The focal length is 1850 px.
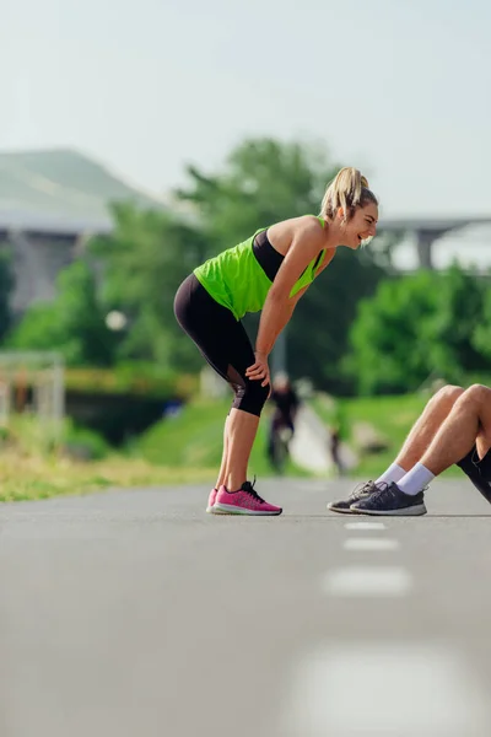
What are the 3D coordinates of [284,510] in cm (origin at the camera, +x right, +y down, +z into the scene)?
(23, 85, 1113)

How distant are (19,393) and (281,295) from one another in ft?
130

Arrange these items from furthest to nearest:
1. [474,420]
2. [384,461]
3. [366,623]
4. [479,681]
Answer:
[384,461], [474,420], [366,623], [479,681]

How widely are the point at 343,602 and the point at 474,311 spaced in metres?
72.4

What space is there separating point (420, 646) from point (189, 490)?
41.2ft

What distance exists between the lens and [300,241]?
9016mm

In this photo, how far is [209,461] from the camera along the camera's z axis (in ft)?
203

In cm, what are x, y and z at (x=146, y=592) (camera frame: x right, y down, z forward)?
(-31, 71, 586)

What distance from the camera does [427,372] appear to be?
79938 millimetres

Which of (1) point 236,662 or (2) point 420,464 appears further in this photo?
(2) point 420,464

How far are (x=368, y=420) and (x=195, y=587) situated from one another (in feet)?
195

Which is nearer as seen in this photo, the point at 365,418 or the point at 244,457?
the point at 244,457

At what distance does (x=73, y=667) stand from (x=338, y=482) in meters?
22.5

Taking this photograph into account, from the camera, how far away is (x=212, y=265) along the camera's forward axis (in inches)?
369

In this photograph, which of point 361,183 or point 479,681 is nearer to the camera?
point 479,681

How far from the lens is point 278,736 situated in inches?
142

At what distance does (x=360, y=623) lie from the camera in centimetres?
509

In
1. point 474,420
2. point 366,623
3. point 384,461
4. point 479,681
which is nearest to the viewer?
point 479,681

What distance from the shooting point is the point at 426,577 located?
6.30 m

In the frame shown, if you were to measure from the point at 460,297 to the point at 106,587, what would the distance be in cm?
7231

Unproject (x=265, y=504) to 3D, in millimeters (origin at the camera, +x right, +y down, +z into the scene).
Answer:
(105, 705, 9617)

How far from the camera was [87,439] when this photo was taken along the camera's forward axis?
50781 millimetres

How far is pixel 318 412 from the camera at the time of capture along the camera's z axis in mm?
67125
